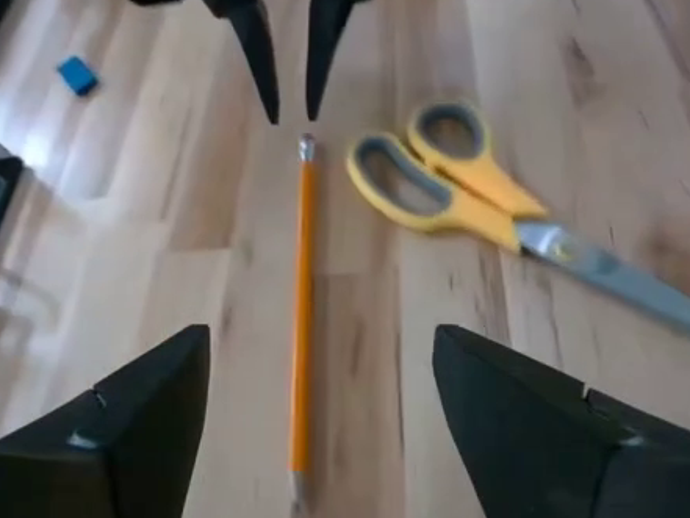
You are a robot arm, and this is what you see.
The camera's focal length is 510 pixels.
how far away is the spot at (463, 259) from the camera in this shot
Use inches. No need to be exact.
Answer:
9 in
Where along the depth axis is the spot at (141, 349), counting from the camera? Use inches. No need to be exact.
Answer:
10 in
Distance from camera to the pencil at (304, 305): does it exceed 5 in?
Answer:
yes
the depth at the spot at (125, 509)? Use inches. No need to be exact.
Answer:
2 in
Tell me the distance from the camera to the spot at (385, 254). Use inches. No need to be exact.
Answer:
10 in
